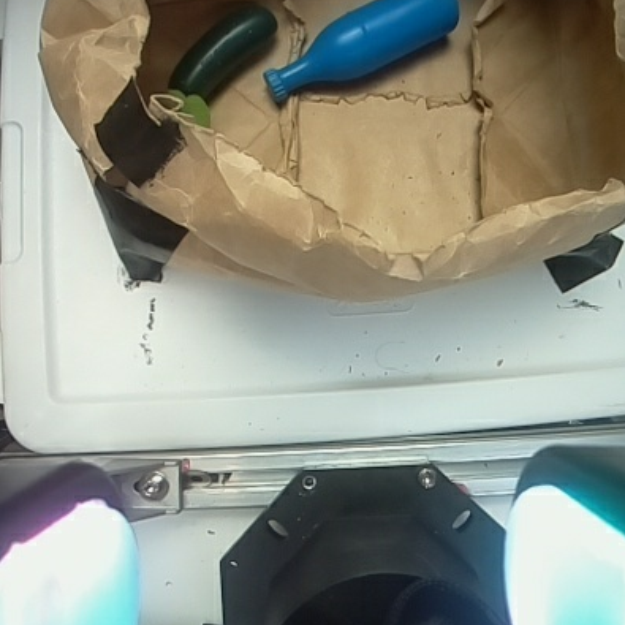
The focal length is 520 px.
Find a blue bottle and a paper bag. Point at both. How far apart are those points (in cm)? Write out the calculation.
Blue bottle: pixel (413, 16), depth ≈ 26.6 cm
Paper bag: pixel (480, 159), depth ≈ 28.5 cm
Gap in the image plane ≈ 8.0 cm
Depth gap = 28.5 − 26.6 = 1.9 cm
Straight-line distance = √(gap in the image plane² + depth gap²) = √(8.0² + 1.9²) = 8.2 cm
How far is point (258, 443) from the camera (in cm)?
27.4
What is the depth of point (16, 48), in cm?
29.4
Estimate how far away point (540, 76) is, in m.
0.286
